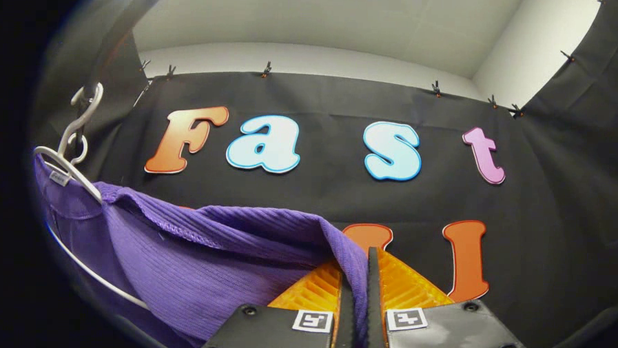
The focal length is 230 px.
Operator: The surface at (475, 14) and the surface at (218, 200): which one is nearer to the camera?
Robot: The surface at (218, 200)
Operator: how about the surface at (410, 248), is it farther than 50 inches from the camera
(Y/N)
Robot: N
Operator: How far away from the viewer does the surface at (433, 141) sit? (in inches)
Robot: ~27.8 inches
